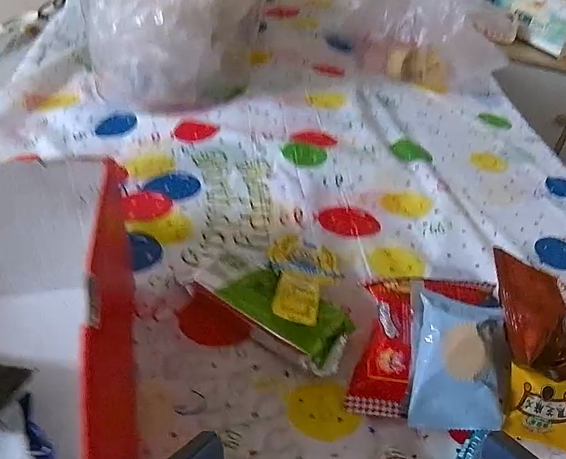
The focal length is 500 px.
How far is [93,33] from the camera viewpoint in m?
0.50

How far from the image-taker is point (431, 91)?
0.65m

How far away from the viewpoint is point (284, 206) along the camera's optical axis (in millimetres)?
427

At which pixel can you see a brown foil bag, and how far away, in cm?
[539, 315], 28.9 cm

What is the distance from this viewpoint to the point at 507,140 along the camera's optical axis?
1.895ft

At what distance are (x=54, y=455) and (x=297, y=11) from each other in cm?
73.6

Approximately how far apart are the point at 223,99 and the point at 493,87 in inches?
15.67

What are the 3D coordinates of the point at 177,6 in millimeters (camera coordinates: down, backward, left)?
(-223, -462, 108)

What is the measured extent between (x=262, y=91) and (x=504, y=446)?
52.4 cm

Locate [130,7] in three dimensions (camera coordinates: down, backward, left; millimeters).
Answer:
(-229, -466, 158)

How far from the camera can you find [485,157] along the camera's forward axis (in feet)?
1.76

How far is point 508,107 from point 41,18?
76.5 centimetres

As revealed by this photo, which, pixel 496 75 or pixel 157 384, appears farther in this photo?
pixel 496 75

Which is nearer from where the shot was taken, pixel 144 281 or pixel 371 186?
pixel 144 281

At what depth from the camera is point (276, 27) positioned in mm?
735

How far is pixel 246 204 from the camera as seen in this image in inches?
16.94

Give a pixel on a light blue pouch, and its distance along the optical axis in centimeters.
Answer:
[452,367], 28.2 centimeters

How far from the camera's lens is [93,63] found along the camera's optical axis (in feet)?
1.76

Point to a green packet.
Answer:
(251, 294)

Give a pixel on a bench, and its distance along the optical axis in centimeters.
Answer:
(428,167), 49.7 centimeters

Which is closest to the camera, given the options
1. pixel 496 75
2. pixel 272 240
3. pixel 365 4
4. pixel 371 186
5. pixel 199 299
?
pixel 199 299
